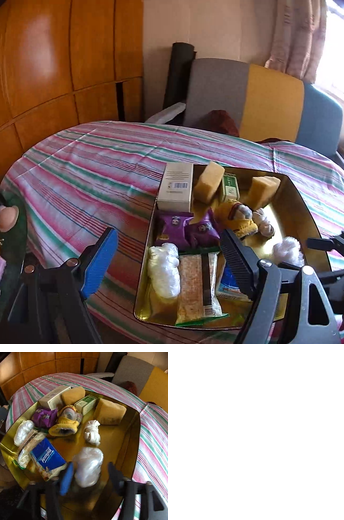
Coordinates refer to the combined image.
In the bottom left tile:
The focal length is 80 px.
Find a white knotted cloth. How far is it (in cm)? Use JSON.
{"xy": [92, 432], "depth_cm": 15.0}
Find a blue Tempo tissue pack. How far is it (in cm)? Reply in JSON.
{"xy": [48, 456], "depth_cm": 12.0}
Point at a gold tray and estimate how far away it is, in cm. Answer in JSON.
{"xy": [127, 434], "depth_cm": 19.9}
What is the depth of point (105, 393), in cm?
29.9
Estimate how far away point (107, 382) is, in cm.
36.2
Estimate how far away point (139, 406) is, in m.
0.288
